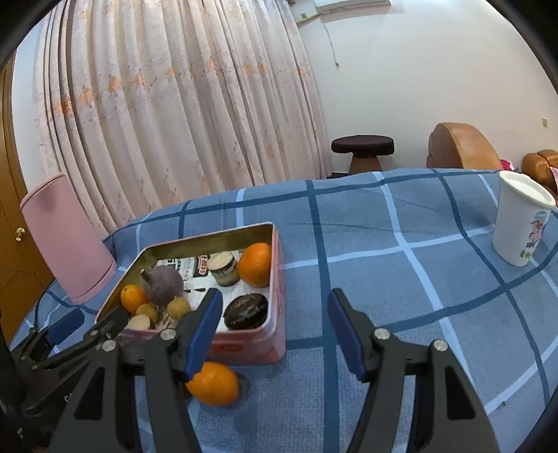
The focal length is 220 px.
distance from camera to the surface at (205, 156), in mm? 1171 millimetres
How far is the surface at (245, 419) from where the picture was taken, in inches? 4.4 inches
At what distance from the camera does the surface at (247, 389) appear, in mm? 134 millimetres
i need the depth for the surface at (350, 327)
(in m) 0.081 metres
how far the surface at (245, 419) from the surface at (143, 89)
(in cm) 127.1 centimetres
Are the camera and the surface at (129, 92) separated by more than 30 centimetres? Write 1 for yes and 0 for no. 1
